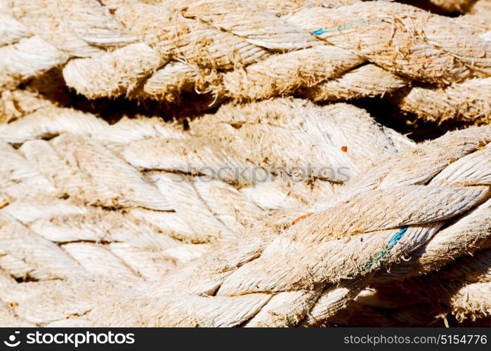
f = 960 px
Operator: How broad is the blue thread in rope seen at [345, 27]?
Robot: 0.3 centimeters
Operator: Measure longest side of the blue thread in rope seen at [345, 27].
A. 2.8 centimeters
B. 4.5 centimeters
Robot: B
Operator: Estimate the camera's range to the blue thread in rope seen at [345, 27].
A. 61.7 centimeters
B. 152.0 centimeters
C. 96.8 centimeters
D. 238.5 centimeters
Robot: A
